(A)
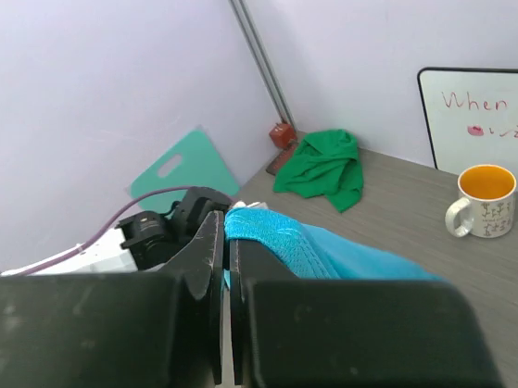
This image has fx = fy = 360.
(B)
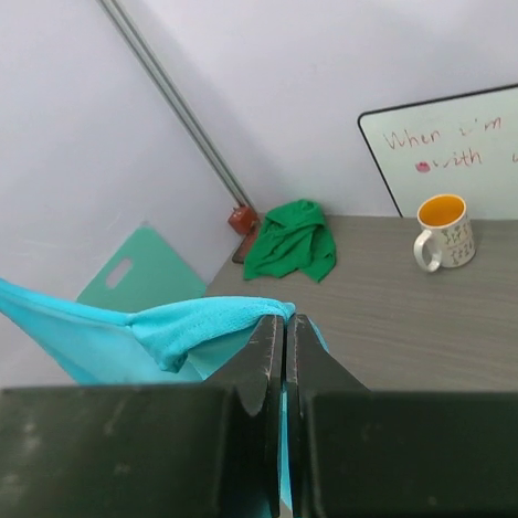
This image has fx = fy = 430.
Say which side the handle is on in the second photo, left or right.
Right

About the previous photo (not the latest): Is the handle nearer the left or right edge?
Right

